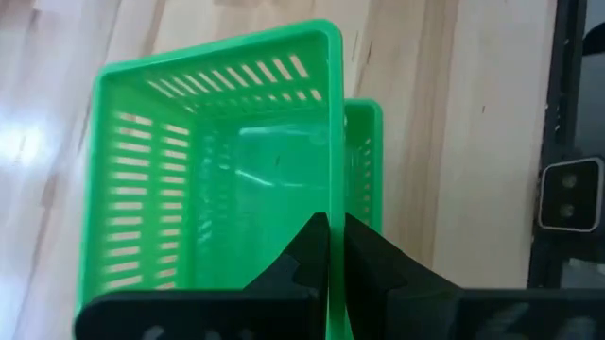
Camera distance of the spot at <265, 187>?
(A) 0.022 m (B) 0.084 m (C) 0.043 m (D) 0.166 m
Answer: D
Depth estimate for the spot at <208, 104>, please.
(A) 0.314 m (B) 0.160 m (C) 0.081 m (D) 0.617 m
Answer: B
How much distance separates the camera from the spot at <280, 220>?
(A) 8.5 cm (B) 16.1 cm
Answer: B
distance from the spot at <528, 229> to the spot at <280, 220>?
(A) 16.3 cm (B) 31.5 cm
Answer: A
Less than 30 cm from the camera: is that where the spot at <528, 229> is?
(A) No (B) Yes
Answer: B
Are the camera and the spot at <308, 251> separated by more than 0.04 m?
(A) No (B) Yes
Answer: B
